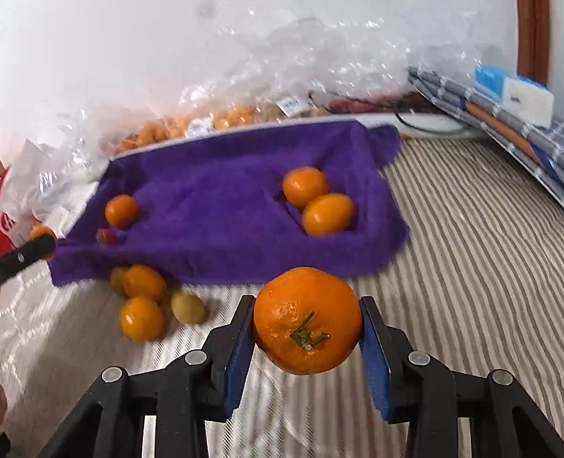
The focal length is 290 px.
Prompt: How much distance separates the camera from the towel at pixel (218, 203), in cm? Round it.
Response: 30

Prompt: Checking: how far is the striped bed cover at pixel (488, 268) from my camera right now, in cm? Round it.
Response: 18

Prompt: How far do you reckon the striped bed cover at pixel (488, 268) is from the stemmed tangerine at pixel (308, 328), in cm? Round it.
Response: 17

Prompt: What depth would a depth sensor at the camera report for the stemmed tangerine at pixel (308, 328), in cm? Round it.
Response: 9

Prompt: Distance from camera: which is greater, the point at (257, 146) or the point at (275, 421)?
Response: point at (257, 146)

